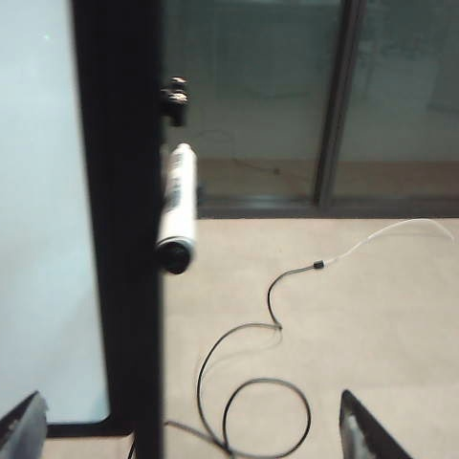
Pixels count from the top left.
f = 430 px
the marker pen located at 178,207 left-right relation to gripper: left
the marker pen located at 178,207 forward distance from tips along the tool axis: 120 millimeters
